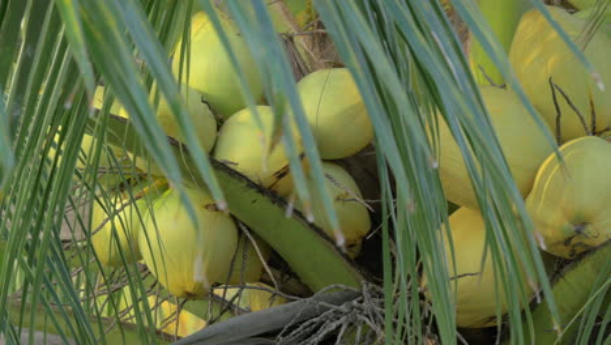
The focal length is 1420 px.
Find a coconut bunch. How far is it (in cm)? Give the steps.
Position in the image: (248, 150)
Edges: (110, 268), (334, 69)
Span in the image = sqrt((334 - 110)^2 + (268 - 69)^2) = 300 px
True span ≈ 59.4 cm
Depth = focal length * true span / span in the image = 1420 * 59.4 / 300 = 281.2 cm
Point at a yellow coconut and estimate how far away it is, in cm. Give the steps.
Position in the image: (512, 145)
Edges: (444, 188), (532, 118)
Span in the image = sqrt((532 - 444)^2 + (188 - 118)^2) = 112 px
True span ≈ 21.5 cm
Depth = focal length * true span / span in the image = 1420 * 21.5 / 112 = 272.6 cm
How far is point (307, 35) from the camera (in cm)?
310.6
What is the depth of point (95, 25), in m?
1.535
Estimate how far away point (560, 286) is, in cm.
267.4
